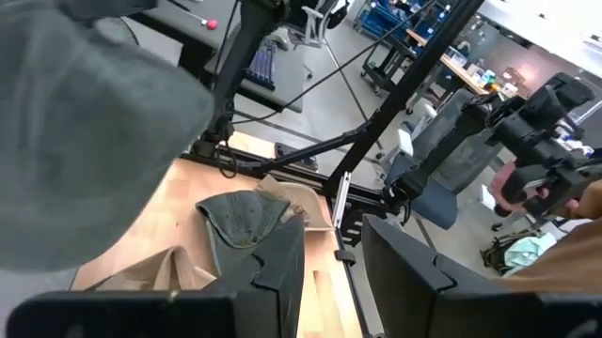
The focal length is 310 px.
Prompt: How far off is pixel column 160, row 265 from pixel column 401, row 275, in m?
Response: Approximately 0.462 m

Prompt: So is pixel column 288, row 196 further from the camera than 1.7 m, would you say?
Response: No

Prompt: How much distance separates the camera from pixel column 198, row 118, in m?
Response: Approximately 0.206 m

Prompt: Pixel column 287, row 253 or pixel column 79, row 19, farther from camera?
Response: Pixel column 79, row 19

